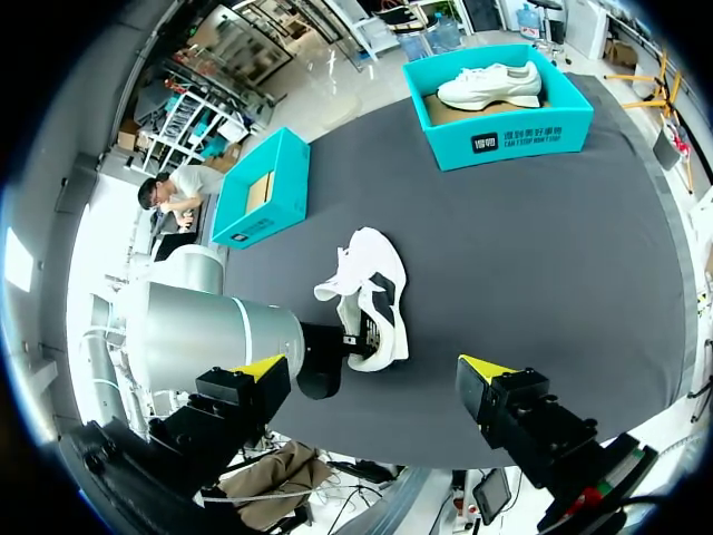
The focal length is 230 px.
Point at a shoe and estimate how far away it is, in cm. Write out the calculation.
Position in the image: (368, 283)
Opposite edges: (338, 316), (404, 283)
Apparent span = sqrt((404 - 338)^2 + (316 - 283)^2) = 74 px
Actual span: about 14.3 cm
Distance from the camera = focal length * actual span / apparent span = 230 * 14.3 / 74 = 44.4 cm
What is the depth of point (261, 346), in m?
0.200
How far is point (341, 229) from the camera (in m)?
0.583
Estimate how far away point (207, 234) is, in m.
1.160
